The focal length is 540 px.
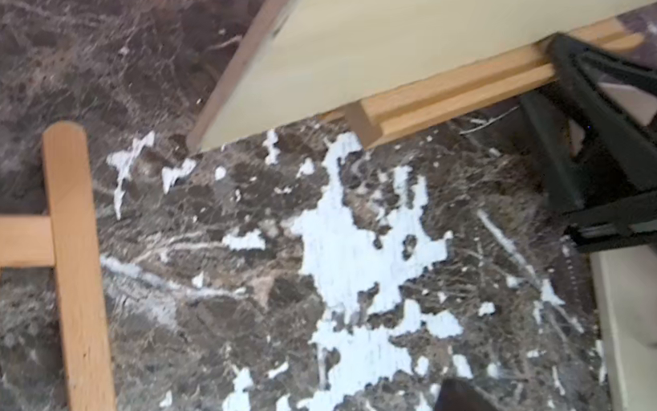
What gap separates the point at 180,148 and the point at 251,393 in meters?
0.12

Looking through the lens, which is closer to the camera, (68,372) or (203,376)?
(68,372)

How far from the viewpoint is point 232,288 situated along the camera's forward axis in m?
0.28

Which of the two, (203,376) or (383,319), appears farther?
(383,319)

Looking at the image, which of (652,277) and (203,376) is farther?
(652,277)

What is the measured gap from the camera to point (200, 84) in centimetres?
27.7

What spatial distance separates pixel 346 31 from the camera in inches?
7.89

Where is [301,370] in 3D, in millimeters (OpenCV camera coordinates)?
(-17, 76, 298)

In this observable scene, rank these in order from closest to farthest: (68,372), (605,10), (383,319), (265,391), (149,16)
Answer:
(68,372), (149,16), (265,391), (383,319), (605,10)

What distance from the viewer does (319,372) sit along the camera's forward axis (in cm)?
30.4

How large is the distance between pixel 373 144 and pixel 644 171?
0.416 ft

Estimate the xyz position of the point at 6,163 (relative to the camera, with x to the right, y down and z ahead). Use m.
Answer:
(-0.147, -0.015, 0.223)

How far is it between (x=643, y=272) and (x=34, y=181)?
378mm

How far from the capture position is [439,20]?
23.6cm

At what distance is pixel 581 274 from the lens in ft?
1.33

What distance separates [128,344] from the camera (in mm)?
252

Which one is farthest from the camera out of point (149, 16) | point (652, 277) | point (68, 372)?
point (652, 277)

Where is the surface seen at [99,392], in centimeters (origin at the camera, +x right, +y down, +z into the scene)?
(-9.2, 7.1, 21.7)

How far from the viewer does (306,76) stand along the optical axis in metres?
0.22

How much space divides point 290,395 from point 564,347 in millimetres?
181

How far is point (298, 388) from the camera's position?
0.30 meters

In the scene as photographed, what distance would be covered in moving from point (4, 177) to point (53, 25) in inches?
2.95

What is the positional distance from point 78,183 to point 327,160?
14.7 centimetres
